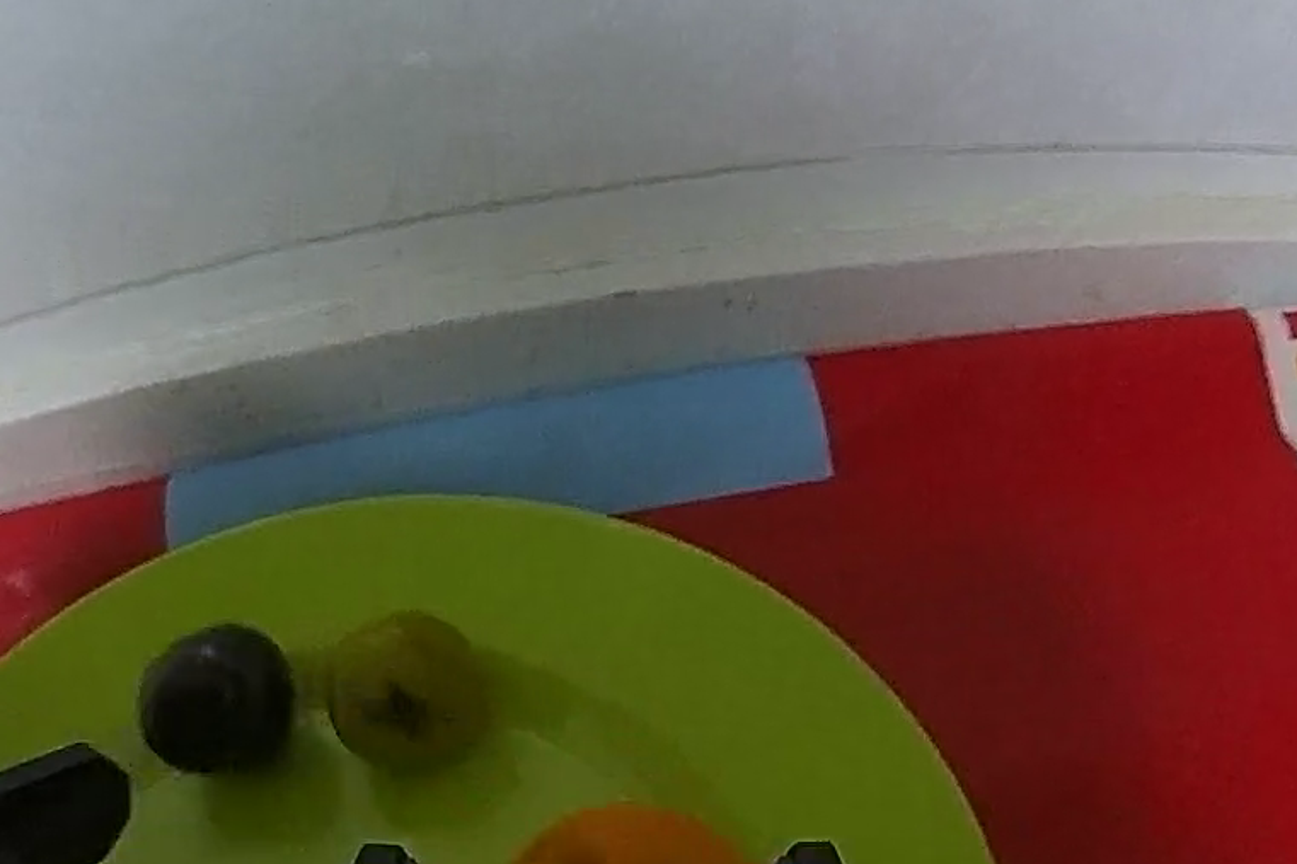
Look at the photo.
**Question:** From this photo, how wide is the small green fruit at (404, 697)? No need to be exact. Tell me briefly.
**Answer:** A gripper closing on the small green fruit at (404, 697) needs an opening of about 29mm.

**Question:** How far does the small green fruit at (404, 697) lie from the point of view of this shot? No need to be exact. Tell me briefly.
**Answer:** The small green fruit at (404, 697) is at a depth of 182mm.

